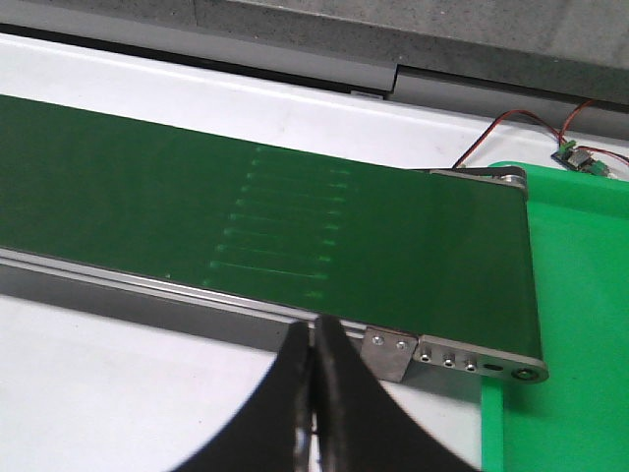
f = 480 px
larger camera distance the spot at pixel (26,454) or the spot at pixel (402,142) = the spot at pixel (402,142)
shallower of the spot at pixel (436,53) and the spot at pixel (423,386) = the spot at pixel (423,386)
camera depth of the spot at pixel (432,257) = 13.6 inches
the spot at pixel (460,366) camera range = 12.1 inches
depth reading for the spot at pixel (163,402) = 13.2 inches
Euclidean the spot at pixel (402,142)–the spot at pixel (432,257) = 8.5 inches
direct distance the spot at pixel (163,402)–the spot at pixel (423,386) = 7.2 inches
